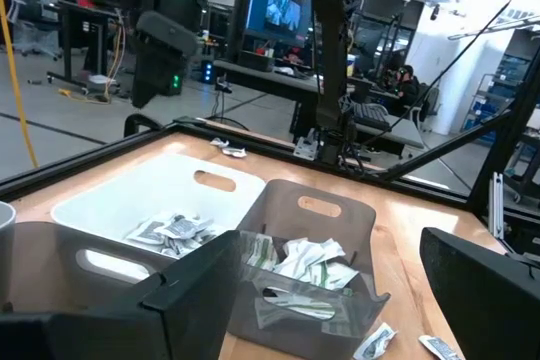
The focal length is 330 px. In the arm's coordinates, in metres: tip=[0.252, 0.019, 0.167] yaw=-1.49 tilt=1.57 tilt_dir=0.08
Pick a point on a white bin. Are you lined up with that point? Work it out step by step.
White bin: at (157, 188)
Where the gripper would land if lowered straight down: below the picture
Gap right in the picture ~ -0.160 m
Gap up in the picture ~ 0.281 m
Picture right, in the arm's axes = (cos(yaw), sin(yaw)) = (cos(-1.49), sin(-1.49)) = (0.081, -0.997)
Picture up, in the arm's axes = (-sin(yaw), cos(yaw)) = (0.997, 0.081)
Move = gap right * picture right + gap up * picture up = -0.160 * (0.081, -0.997) + 0.281 * (0.997, 0.081) = (0.267, 0.182) m
Goal = tip + move = (0.252, 0.019) + (0.267, 0.182) = (0.519, 0.201) m
Distance to move = sqrt(0.267**2 + 0.182**2) = 0.323 m
Lined up (within 0.02 m)? 0.323 >= 0.02, so no
